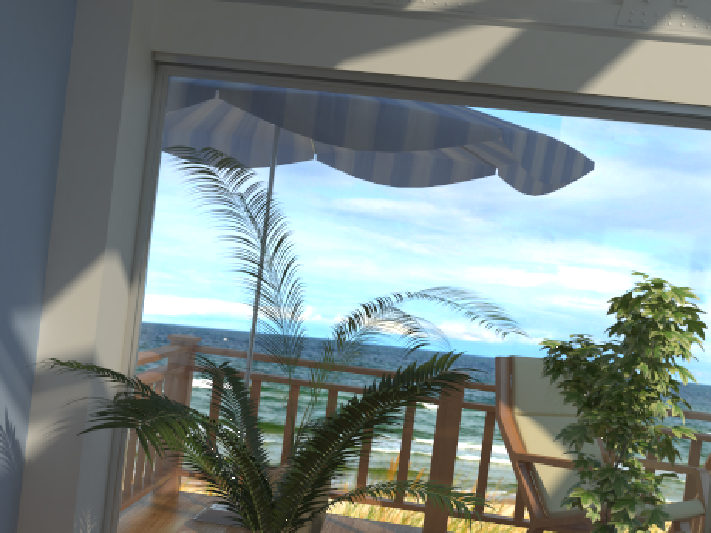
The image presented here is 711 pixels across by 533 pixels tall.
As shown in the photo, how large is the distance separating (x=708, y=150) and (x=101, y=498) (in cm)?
250

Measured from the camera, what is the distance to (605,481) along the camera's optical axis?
4273 mm

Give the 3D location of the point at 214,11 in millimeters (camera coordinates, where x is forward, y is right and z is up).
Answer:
(4921, -509, 916)

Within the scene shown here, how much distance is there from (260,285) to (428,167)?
0.75 m

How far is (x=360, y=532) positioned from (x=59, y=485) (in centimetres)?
111

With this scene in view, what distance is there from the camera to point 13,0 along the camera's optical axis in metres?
4.06

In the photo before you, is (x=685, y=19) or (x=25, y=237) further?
(x=685, y=19)

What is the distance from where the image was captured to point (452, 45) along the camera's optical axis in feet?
15.9

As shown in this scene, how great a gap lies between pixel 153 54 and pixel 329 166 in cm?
76

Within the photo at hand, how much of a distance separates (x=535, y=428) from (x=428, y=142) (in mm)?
1092

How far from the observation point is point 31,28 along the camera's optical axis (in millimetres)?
4244

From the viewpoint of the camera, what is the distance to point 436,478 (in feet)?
16.3

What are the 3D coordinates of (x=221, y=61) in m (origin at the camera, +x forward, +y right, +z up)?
(4.96, -0.49, 0.74)

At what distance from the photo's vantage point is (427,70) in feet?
15.9

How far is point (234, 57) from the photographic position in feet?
16.1

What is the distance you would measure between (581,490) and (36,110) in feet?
6.86

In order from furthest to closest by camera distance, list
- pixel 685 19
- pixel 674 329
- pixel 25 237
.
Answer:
pixel 685 19, pixel 25 237, pixel 674 329

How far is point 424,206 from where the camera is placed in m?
4.97

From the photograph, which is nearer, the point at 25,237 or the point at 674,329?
the point at 674,329

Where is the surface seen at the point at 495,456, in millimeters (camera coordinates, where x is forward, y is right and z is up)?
(4951, 499, -682)

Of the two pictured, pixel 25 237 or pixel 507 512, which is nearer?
pixel 25 237

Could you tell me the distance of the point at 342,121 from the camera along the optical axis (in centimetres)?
500

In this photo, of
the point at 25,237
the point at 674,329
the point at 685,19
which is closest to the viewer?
the point at 674,329
